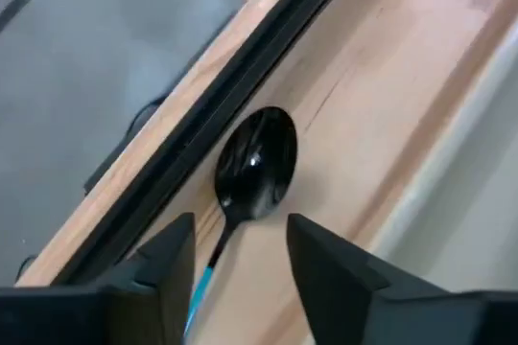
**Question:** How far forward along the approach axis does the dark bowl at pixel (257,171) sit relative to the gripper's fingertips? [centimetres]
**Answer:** 5.7

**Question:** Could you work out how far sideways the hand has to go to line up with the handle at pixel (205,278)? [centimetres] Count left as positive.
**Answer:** +1.9

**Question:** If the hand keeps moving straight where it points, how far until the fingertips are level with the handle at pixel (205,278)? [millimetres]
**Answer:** 44

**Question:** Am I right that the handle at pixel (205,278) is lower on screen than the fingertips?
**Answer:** yes

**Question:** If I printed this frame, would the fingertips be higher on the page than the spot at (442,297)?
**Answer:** yes

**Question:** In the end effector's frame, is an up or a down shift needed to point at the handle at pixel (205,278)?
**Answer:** down

